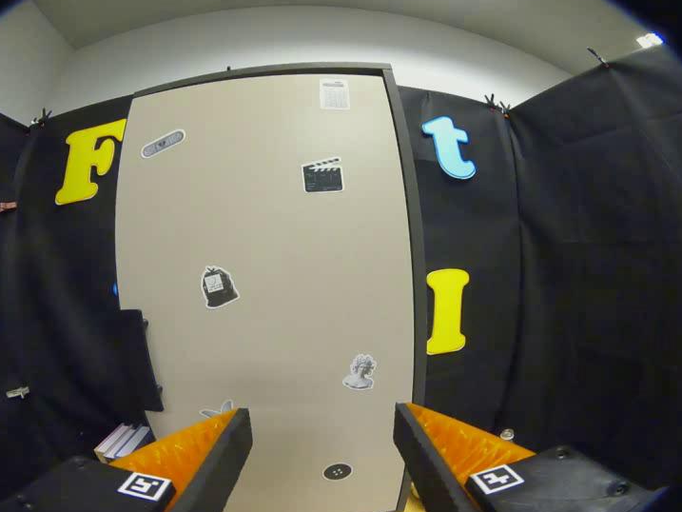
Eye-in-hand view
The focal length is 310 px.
Range to the spot at pixel 489,150 (millimetres)? 1107 millimetres
depth of the spot at pixel 161,223
(in millimetres) 292 millimetres
From where the camera stands, is the spot at pixel 432,225 or the spot at pixel 272,114 closer? The spot at pixel 272,114
What's the as-the-crow-flies distance from the spot at pixel 212,109 to the spot at pixel 236,140 (millimetres)? 61 millimetres
What distance separates the spot at pixel 272,114 from the spot at pixel 161,223 (millimetres)? 182 millimetres
